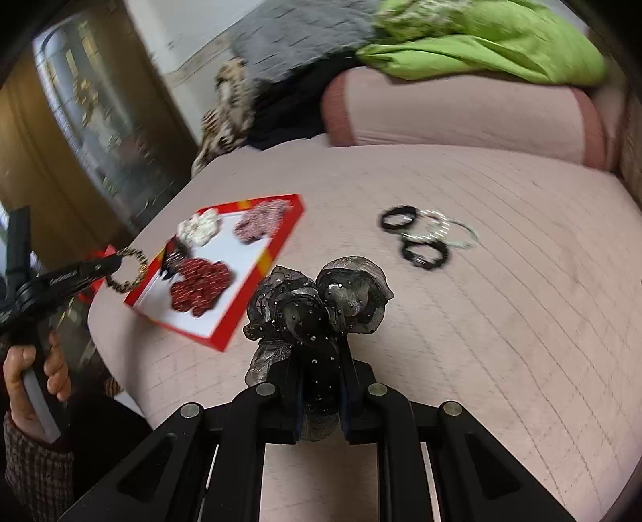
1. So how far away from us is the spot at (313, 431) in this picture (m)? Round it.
0.10 m
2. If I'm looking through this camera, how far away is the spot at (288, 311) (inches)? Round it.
4 in
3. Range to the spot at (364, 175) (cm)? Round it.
42 cm
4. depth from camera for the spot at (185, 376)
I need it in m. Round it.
0.24 m
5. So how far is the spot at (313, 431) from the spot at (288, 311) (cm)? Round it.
6 cm
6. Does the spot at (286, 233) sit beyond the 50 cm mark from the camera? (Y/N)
N
